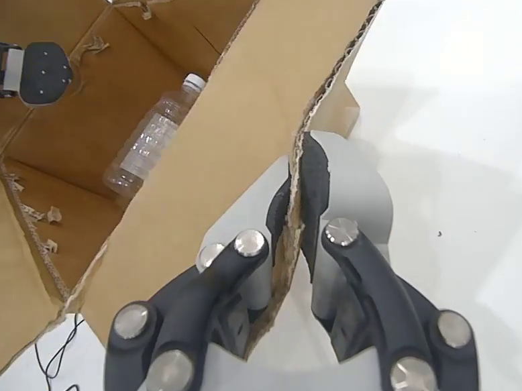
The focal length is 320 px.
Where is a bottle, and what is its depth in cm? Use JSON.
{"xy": [119, 182], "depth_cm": 40.0}
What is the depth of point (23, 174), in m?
0.334
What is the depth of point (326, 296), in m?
0.084
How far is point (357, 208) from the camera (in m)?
0.092
